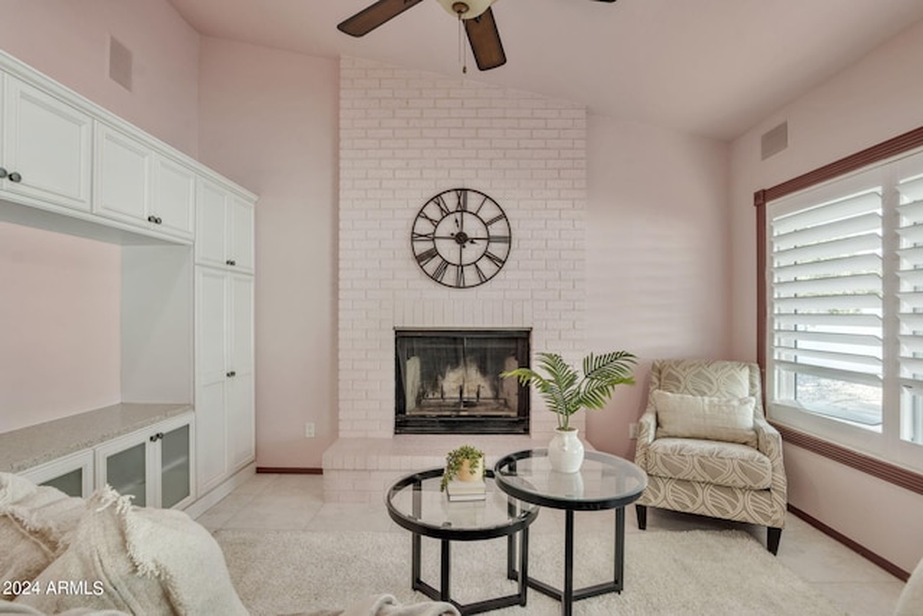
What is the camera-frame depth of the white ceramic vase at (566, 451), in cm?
227.7
